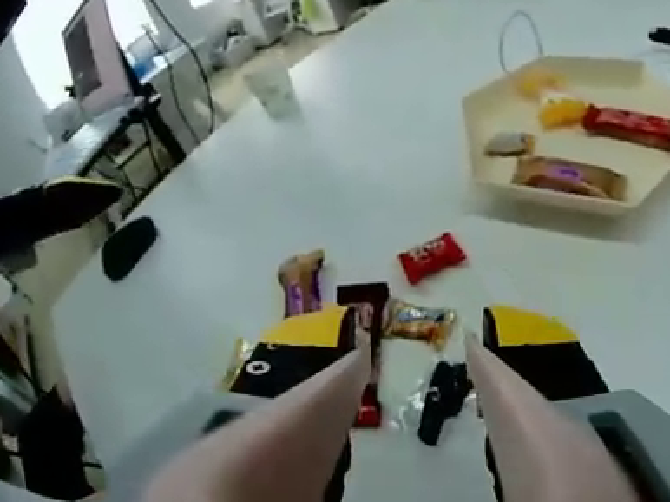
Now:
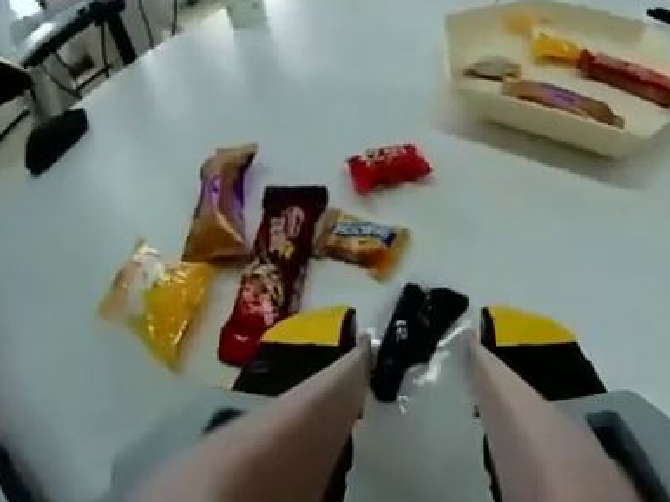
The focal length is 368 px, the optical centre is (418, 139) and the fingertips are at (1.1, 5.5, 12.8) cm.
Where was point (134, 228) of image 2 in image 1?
[228, 328]
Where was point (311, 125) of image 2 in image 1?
[362, 223]
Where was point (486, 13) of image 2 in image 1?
[497, 84]
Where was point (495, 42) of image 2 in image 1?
[508, 109]
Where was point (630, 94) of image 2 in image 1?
[635, 144]
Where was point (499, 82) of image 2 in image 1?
[514, 158]
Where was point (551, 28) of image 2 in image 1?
[556, 91]
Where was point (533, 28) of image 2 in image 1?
[541, 93]
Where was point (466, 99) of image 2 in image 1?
[487, 189]
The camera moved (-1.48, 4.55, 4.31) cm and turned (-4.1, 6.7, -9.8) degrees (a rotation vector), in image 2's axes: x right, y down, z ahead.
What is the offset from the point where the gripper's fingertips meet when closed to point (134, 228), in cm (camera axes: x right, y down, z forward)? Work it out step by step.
Same point in image 1: (228, 328)
Lens distortion: too large to triangulate
Depth: about 17.6 cm
Right of the camera: about -18.0 cm
Down from the camera: about 5.6 cm
Offset = (right, down, depth) - fingertips = (-18.0, 5.6, 17.6) - (1.1, 5.5, 12.8) = (-19.1, 0.1, 4.8) cm
Would closing now pinch that exact spot? no
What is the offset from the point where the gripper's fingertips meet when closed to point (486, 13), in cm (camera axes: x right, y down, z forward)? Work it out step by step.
Same point in image 1: (497, 84)
Lens distortion: too large to triangulate
Depth: about 31.2 cm
Right of the camera: about 6.1 cm
Down from the camera: about -11.3 cm
Offset = (right, down, depth) - fingertips = (6.1, -11.3, 31.2) - (1.1, 5.5, 12.8) = (5.0, -16.8, 18.4) cm
Would closing now pinch that exact spot? no
